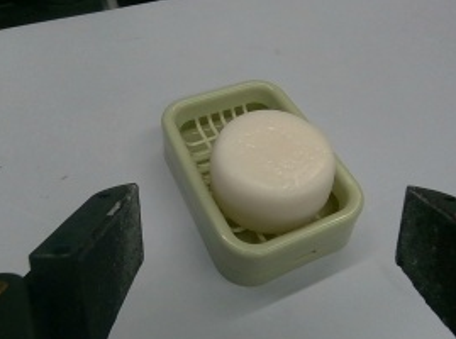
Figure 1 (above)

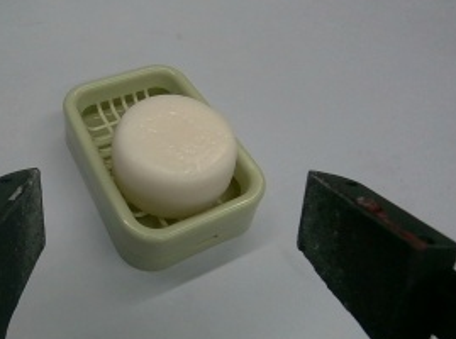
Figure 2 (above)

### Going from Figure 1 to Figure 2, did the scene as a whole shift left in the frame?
yes

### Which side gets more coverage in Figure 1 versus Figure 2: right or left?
left

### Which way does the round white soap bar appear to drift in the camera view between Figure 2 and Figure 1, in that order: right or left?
right

